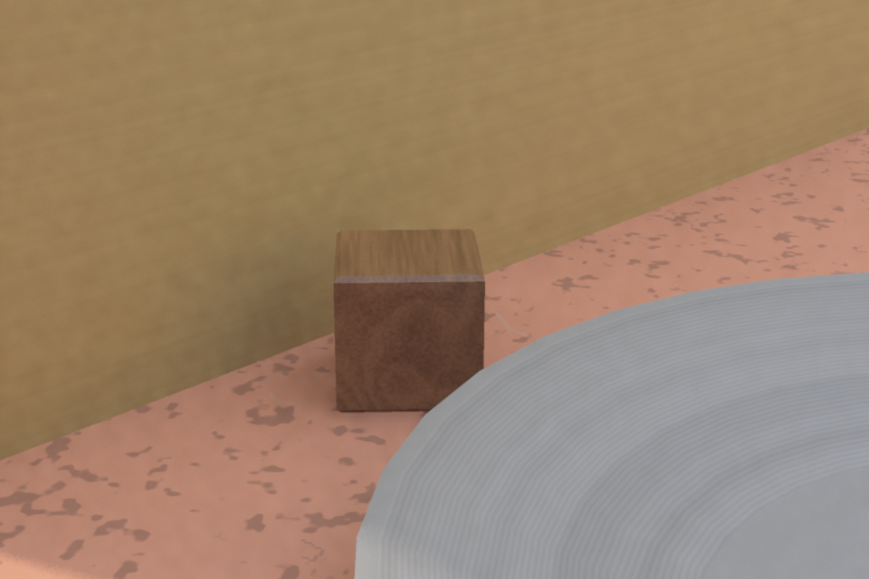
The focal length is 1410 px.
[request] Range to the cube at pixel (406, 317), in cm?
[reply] 27.9 cm
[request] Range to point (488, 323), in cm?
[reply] 33.1 cm
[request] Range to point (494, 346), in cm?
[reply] 31.9 cm
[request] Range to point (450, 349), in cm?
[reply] 28.2 cm
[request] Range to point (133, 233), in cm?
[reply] 27.7 cm
